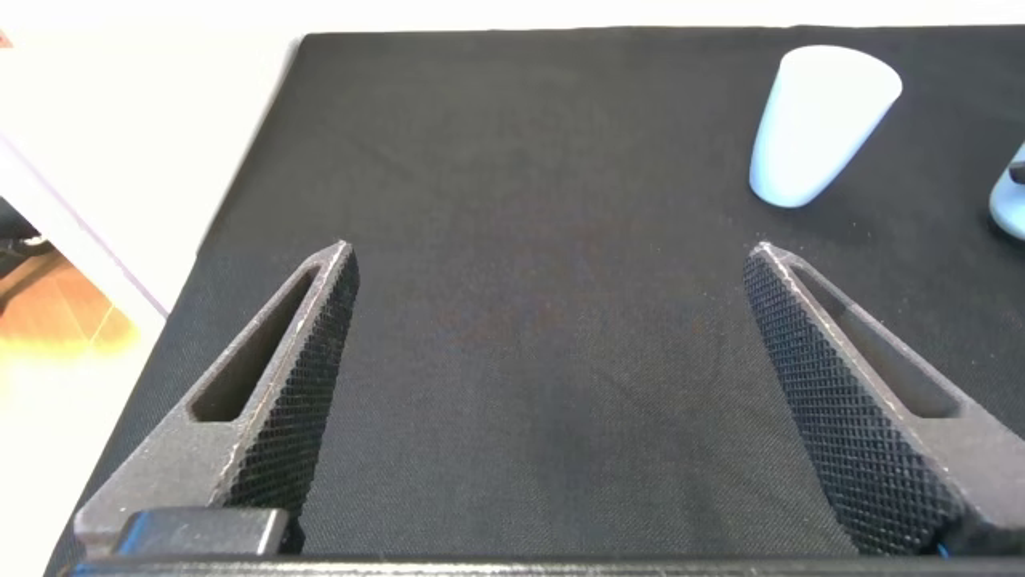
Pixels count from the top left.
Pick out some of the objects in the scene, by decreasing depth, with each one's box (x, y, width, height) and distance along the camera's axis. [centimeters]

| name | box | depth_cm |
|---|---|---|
| light blue object | [990, 144, 35, 96] | 38.3 |
| light blue object | [750, 45, 152, 163] | 34.3 |

